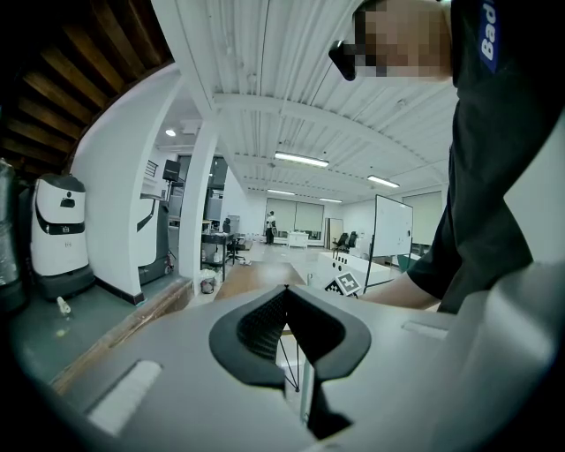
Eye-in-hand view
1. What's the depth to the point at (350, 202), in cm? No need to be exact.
521
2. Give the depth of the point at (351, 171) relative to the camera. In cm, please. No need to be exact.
352
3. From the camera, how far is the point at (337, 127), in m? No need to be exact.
1.67
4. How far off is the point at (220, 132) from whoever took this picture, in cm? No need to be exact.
193
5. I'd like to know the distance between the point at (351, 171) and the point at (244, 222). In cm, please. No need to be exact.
484
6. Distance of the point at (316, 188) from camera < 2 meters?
Nope
